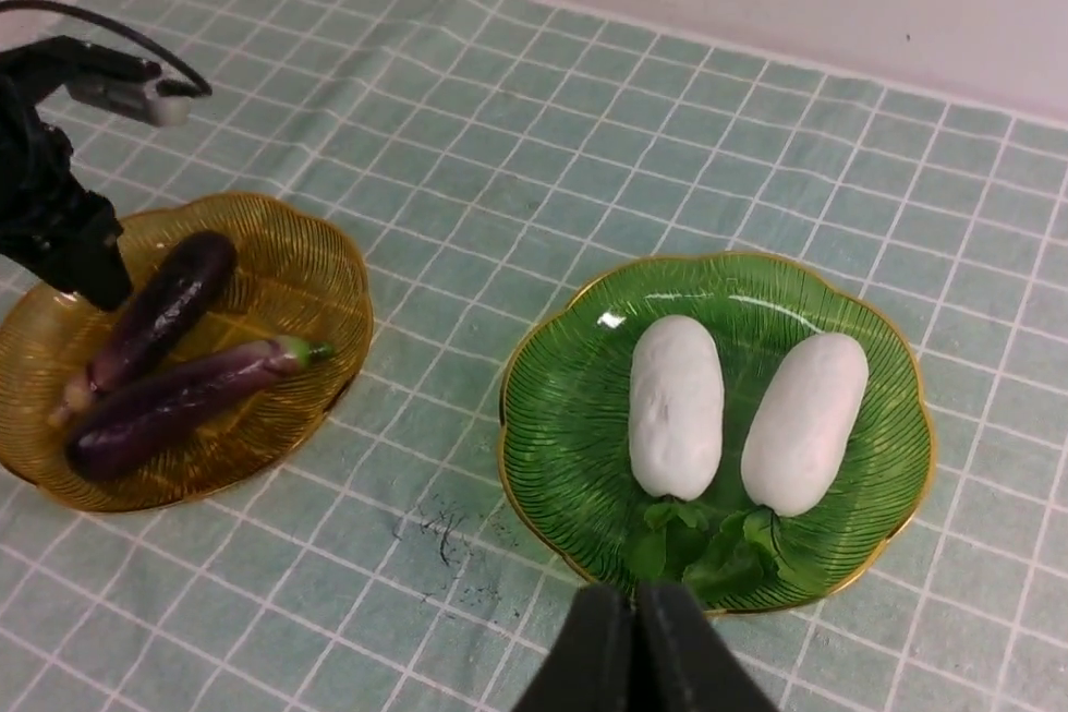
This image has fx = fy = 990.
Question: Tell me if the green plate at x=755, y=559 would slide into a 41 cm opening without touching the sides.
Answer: Yep.

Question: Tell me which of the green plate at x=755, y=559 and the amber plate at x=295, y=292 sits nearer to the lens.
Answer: The green plate is nearer.

